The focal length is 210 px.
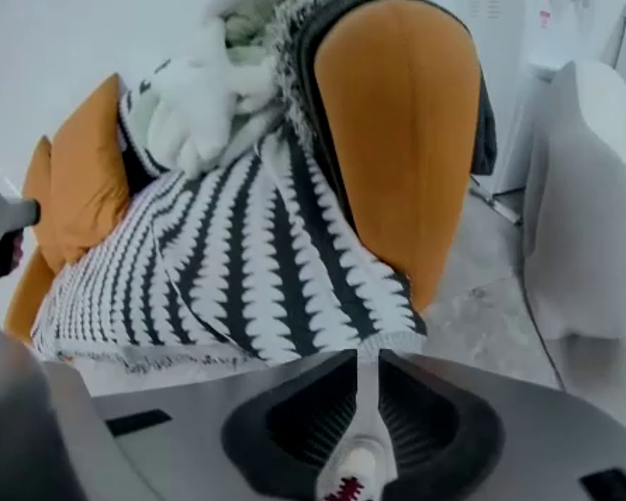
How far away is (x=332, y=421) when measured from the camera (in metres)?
0.084

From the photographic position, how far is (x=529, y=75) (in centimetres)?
22.2

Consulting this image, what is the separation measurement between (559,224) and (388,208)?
0.263m

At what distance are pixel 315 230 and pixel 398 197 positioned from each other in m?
0.103

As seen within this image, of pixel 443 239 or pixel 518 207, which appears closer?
pixel 443 239

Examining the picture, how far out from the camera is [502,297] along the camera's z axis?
313 millimetres

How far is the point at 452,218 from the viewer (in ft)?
0.390

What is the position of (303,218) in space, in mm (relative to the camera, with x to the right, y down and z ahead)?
(-10, -31, 214)

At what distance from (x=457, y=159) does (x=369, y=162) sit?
1.87 inches

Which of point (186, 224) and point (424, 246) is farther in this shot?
point (186, 224)

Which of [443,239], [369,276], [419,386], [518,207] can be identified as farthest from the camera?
[518,207]

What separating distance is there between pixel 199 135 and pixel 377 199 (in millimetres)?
351

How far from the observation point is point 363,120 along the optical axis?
90 millimetres

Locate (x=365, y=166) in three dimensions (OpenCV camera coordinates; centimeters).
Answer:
(2.7, -4.7, 11.0)

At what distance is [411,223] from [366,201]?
0.032 m

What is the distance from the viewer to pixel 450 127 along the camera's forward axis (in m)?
0.074

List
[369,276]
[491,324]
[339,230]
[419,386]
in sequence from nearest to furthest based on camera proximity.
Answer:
[419,386] → [369,276] → [339,230] → [491,324]

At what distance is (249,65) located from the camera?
234 mm

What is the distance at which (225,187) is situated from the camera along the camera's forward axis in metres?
0.341

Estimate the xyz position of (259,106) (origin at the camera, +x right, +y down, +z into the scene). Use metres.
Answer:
(-0.096, -0.231, 0.312)

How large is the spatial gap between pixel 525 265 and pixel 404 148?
434mm

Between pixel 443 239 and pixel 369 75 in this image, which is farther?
pixel 443 239

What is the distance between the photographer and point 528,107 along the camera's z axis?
25.6cm
